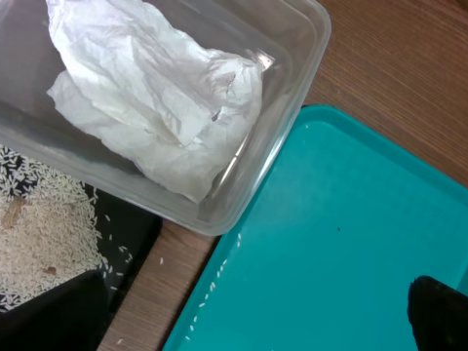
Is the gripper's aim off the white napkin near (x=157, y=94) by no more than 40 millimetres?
no
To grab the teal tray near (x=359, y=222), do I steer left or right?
right
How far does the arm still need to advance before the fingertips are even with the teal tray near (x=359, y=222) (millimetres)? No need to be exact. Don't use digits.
two hundred twenty-five millimetres
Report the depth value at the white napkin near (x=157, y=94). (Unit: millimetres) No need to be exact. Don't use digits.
two hundred forty-nine millimetres
